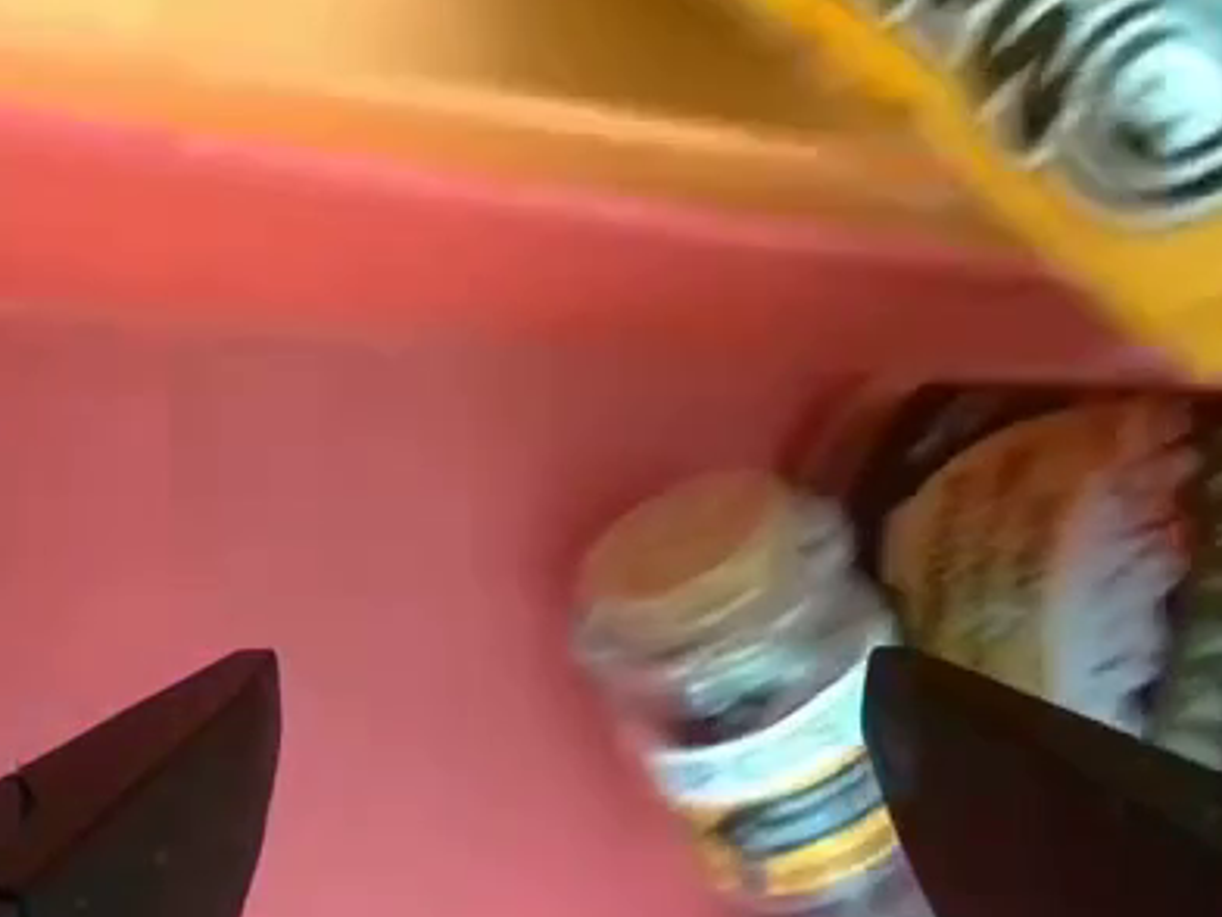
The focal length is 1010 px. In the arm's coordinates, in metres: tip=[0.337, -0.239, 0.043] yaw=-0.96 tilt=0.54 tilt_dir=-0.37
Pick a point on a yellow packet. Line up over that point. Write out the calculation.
Yellow packet: at (1030, 73)
Going straight down, the gripper lands at: (420, 624)
Gap right in the image ≈ 0.006 m
Gap up in the image ≈ 0.051 m
Image right, in the arm's axes = (cos(yaw), sin(yaw)) = (cos(-0.96), sin(-0.96)) = (0.574, -0.819)
Image up, in the arm's axes = (-sin(yaw), cos(yaw)) = (0.819, 0.574)
Move = gap right × image right + gap up × image up = 0.006 × (0.574, -0.819) + 0.051 × (0.819, 0.574) = (0.045, 0.024) m
Target = tip + move = (0.337, -0.239) + (0.045, 0.024) = (0.382, -0.215) m
Distance to move = √(0.045² + 0.024²) = 0.051 m
Lined up to begin with (within 0.02 m)? 0.051 ≥ 0.02, so no
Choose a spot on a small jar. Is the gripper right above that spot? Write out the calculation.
Small jar: at (749, 712)
Going straight down, the gripper lands at: (420, 624)
Gap right in the image ≈ 0.028 m
Gap up in the image ≈ -0.007 m
Image right, in the arm's axes = (cos(yaw), sin(yaw)) = (cos(-0.96), sin(-0.96)) = (0.574, -0.819)
Image up, in the arm's axes = (-sin(yaw), cos(yaw)) = (0.819, 0.574)
Move = gap right × image right + gap up × image up = 0.028 × (0.574, -0.819) + (-0.007) × (0.819, 0.574) = (0.010, -0.027) m
Target = tip + move = (0.337, -0.239) + (0.010, -0.027) = (0.347, -0.266) m
Distance to move = √(0.010² + (-0.027)²) = 0.029 m
Lined up (within 0.02 m)? 0.029 ≥ 0.02, so no
